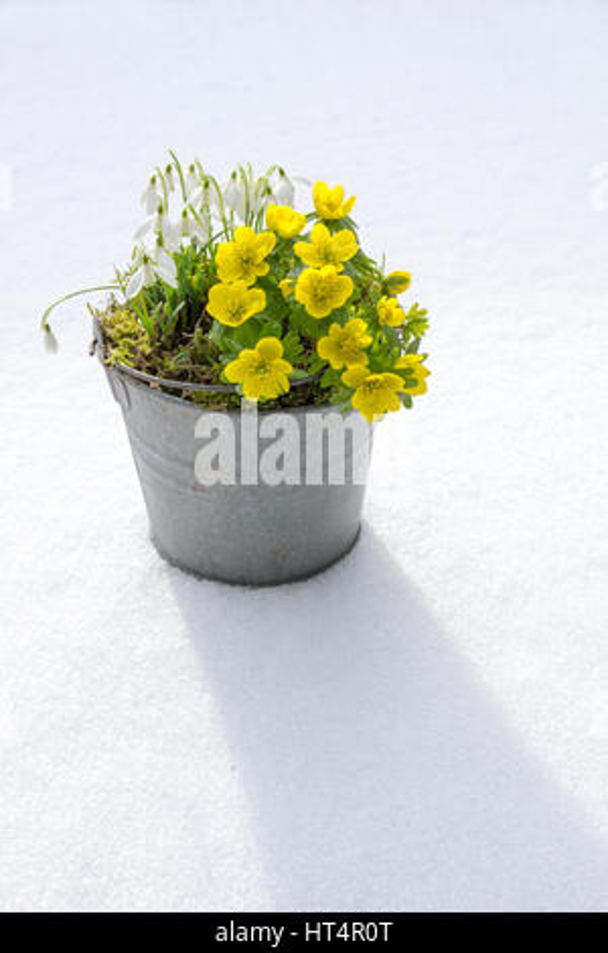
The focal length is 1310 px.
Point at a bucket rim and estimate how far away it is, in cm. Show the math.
Location: (167, 380)
Edges: (92, 353), (315, 380)
Size in pixels = √((315 − 92)² + (380 − 353)²) = 225 px
Physical size ≈ 13.3 cm
Distance from the camera = focal length × physical size / size in pixels = 1310 × 13.3 / 225 = 77.4 cm
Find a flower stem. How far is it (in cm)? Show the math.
Location: (67, 297)
Edges: (41, 321), (118, 284)
Size in pixels = √((118 − 41)² + (321 − 284)²) = 85 px
Physical size ≈ 4.9 cm
Distance from the camera = focal length × physical size / size in pixels = 1310 × 4.9 / 85 = 75.5 cm
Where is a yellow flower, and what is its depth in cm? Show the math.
Location: (260, 370)
Edges: (232, 382), (282, 357)
Size in pixels = √((282 − 232)² + (382 − 357)²) = 56 px
Physical size ≈ 3.1 cm
Distance from the camera = focal length × physical size / size in pixels = 1310 × 3.1 / 56 = 72.5 cm
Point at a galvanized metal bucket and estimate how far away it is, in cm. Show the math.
Location: (240, 507)
Edges: (130, 443), (353, 544)
Size in pixels = √((353 − 130)² + (544 − 443)²) = 245 px
Physical size ≈ 15.2 cm
Distance from the camera = focal length × physical size / size in pixels = 1310 × 15.2 / 245 = 81.3 cm
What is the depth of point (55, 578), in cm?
86.9
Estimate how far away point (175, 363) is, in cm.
76.2
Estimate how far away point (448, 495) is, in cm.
93.6
